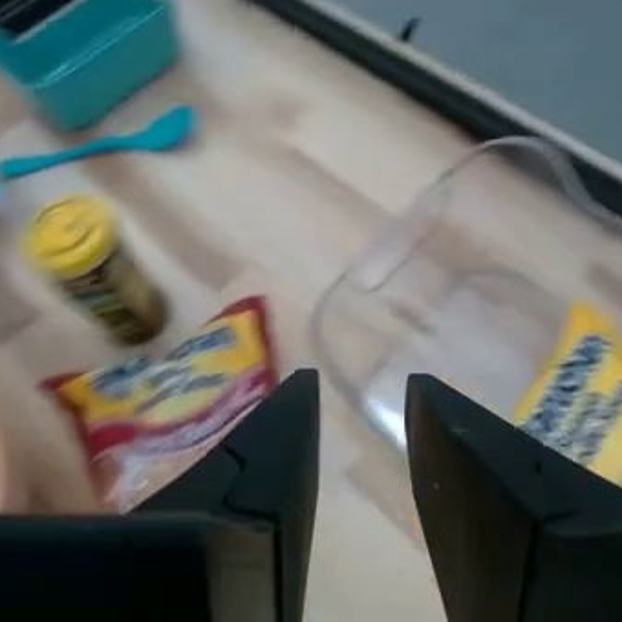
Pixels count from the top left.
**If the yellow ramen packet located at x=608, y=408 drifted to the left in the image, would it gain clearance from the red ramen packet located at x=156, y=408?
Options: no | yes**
no

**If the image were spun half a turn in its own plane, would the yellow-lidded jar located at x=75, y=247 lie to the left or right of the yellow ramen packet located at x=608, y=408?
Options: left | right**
right

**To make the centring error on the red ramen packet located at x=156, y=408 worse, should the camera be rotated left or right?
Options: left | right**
right

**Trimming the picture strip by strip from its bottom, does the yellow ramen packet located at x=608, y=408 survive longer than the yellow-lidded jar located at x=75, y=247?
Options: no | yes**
no

